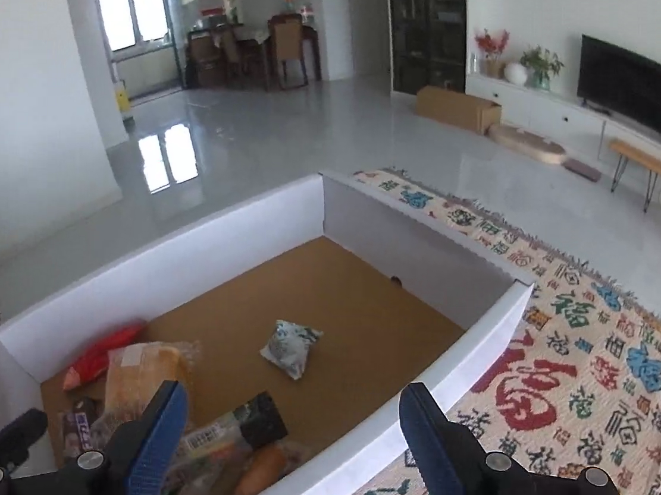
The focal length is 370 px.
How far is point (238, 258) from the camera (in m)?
0.46
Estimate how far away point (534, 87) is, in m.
1.97
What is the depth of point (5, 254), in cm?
158.4
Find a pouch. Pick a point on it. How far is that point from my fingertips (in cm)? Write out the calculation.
Where the fingertips would meet: pixel (292, 392), depth ≈ 12.9 cm
Pouch: pixel (292, 346), depth ≈ 34.3 cm
Forward = object depth - fingertip depth = 34.3 - 12.9 = 21.4 cm
Right of the fingertips ≈ 0.1 cm
Down from the fingertips ≈ 1.6 cm
Distance = sqrt(forward^2 + right^2 + down^2) = sqrt(21.4^2 + 0.1^2 + 1.6^2) = 21.5 cm
